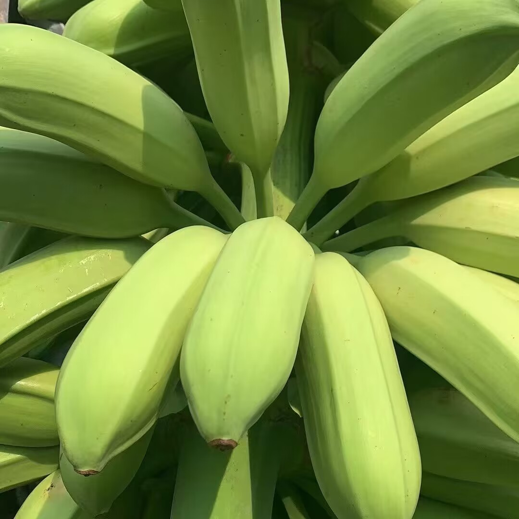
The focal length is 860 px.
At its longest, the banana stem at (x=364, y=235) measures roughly 39 millimetres.
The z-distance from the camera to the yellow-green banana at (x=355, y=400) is 320 millimetres.
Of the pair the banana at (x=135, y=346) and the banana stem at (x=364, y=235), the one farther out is the banana stem.
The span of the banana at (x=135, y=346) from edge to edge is 38 millimetres.
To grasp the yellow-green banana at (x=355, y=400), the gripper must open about 38 millimetres.
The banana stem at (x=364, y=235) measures 9 millimetres across.
